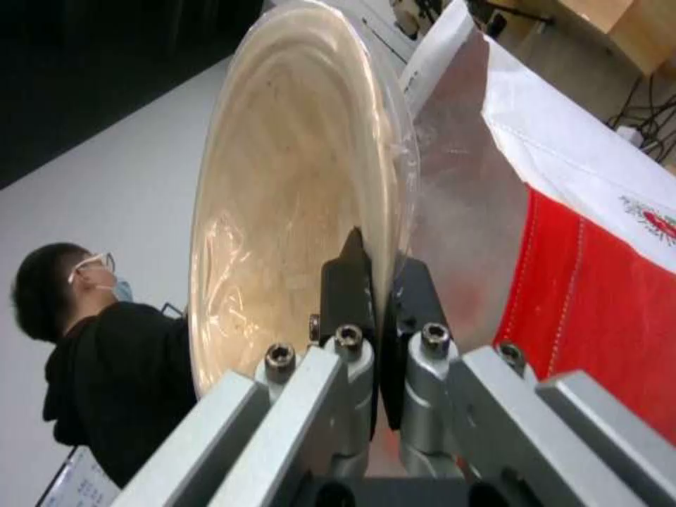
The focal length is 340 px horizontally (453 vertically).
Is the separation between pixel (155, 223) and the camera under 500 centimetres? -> yes
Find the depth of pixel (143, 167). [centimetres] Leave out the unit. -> 370.7
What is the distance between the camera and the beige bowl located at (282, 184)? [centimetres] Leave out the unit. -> 18.6
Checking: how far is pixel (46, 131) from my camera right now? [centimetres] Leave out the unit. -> 308.9
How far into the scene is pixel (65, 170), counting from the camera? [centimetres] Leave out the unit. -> 326.7
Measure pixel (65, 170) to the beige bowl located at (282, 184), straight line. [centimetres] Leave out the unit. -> 406.7
